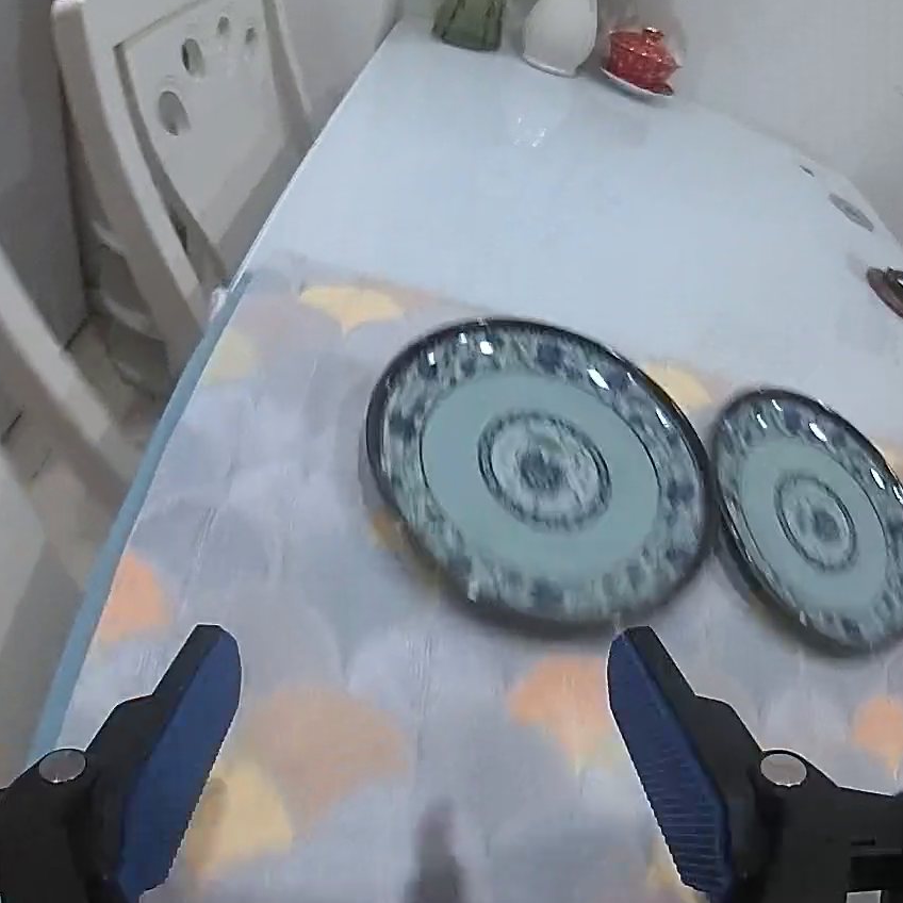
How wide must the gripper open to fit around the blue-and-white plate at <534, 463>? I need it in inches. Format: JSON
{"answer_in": 6.4}
